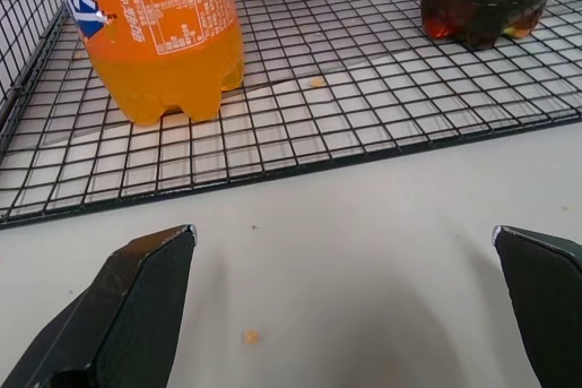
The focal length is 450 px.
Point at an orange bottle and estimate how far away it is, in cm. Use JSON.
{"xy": [153, 8], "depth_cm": 14.6}
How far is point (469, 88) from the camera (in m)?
0.19
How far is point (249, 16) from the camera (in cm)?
26.4
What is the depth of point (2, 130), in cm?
19.5
